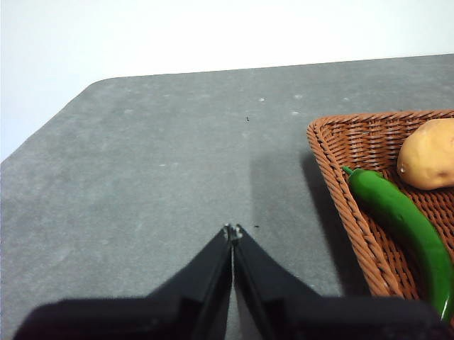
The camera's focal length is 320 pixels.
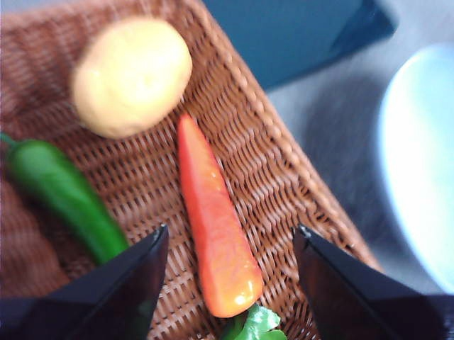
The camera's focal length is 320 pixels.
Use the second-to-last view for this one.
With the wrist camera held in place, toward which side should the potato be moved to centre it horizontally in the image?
left
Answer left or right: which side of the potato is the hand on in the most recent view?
right
